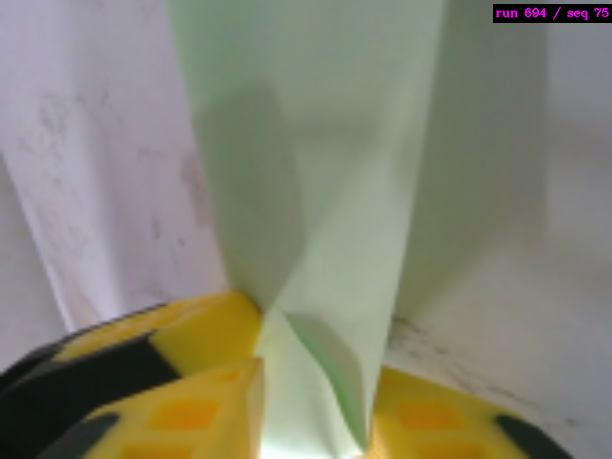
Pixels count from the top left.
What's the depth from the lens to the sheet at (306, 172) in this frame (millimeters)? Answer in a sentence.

In this image, the depth of the sheet at (306, 172) is roughly 101mm.

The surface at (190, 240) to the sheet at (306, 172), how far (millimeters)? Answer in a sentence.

The distance from the surface at (190, 240) to the sheet at (306, 172) is 85mm.

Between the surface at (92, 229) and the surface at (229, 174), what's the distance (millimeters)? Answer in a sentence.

distance from the surface at (92, 229) to the surface at (229, 174) is roughly 206mm

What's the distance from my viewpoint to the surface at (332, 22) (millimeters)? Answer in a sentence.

The surface at (332, 22) has a depth from the camera of 82mm.

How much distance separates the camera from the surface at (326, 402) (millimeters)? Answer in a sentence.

The surface at (326, 402) has a depth from the camera of 122mm.

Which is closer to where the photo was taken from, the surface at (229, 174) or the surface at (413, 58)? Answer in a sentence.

Of the surface at (229, 174) and the surface at (413, 58), the camera is closer to the surface at (413, 58).

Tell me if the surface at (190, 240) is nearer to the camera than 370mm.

Yes

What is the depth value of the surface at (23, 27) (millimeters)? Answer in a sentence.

The image puts the surface at (23, 27) at a depth of 256mm.

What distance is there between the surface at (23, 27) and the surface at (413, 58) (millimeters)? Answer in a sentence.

As the crow flies, the surface at (23, 27) to the surface at (413, 58) is 303mm.

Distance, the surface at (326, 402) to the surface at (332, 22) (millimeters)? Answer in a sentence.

A string stretched from the surface at (326, 402) to the surface at (332, 22) would measure 109mm.

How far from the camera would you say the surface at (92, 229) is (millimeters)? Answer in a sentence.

The z-distance from the camera to the surface at (92, 229) is 283mm.

